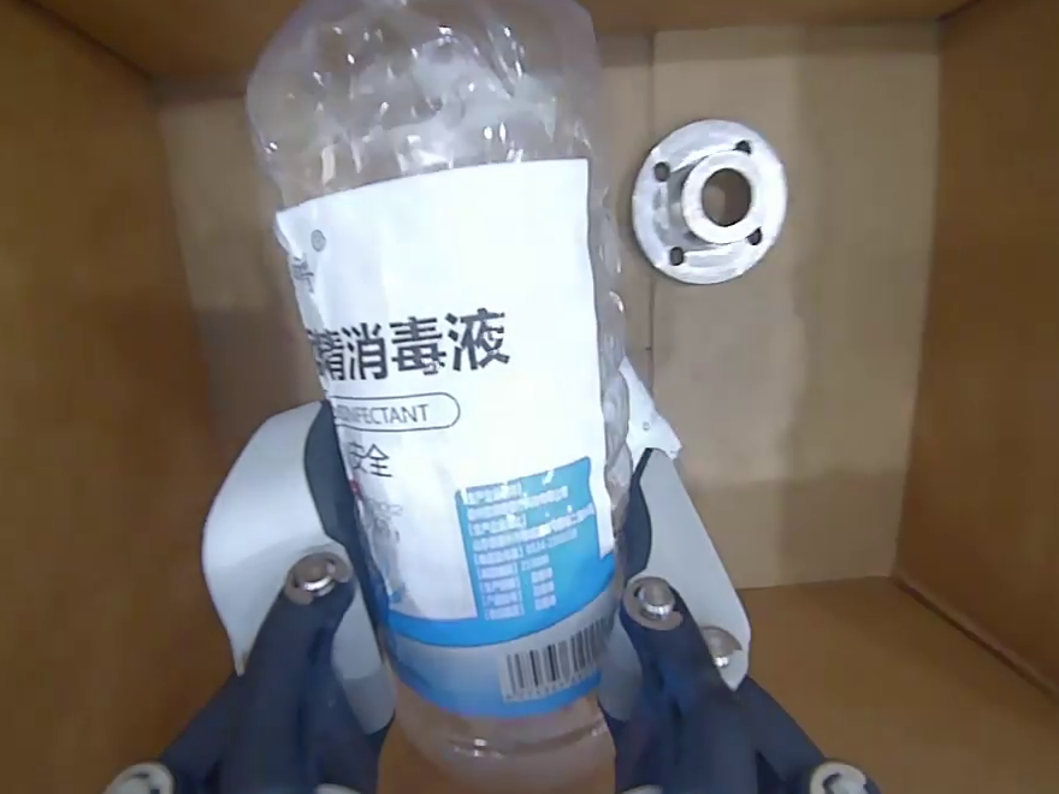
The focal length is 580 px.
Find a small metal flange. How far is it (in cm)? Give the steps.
Pixel: (708, 202)
Opposite edges: (709, 119), (709, 284)
Apparent span = 284 − 119 = 165 px
Real span ≈ 5.8 cm
Depth = focal length × real span / apparent span = 580 × 5.8 / 165 = 20.4 cm
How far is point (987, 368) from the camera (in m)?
0.205
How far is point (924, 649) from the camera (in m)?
0.213
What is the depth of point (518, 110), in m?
0.081
